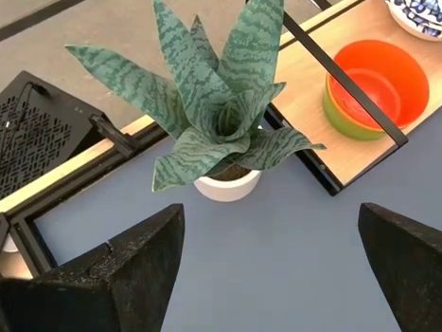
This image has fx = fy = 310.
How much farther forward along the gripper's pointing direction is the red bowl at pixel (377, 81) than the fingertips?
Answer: Depth-wise, along the approach, the red bowl at pixel (377, 81) lies in front of the fingers by 31.7 cm.
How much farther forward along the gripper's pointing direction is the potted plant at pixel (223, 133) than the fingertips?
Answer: Depth-wise, along the approach, the potted plant at pixel (223, 133) lies in front of the fingers by 19.2 cm.
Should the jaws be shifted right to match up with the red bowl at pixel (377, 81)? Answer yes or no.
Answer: yes
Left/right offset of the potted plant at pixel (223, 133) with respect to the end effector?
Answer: The lateral shift required before the jaws line up with the potted plant at pixel (223, 133) is 3.1 cm left.
